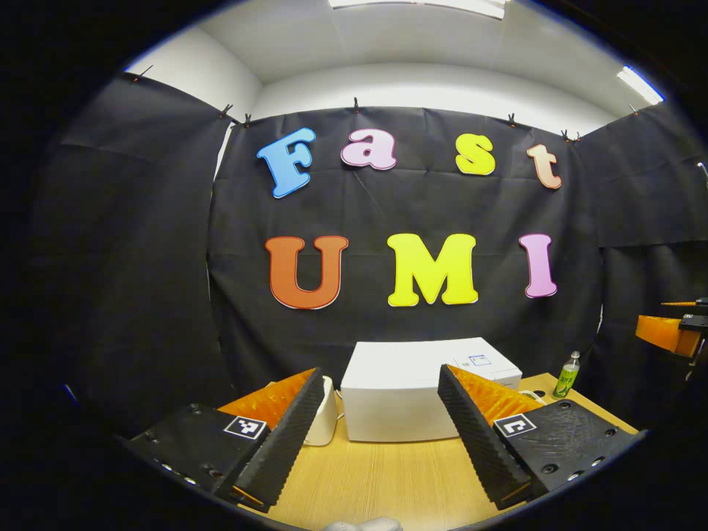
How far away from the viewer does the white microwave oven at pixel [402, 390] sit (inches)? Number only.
15.2
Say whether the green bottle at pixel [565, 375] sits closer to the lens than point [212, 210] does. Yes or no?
Yes.
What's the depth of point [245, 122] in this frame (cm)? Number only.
86.7
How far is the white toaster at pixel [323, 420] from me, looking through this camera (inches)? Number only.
16.5
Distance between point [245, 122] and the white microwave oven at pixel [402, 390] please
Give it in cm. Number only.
133.5
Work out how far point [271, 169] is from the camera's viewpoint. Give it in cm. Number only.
85.2
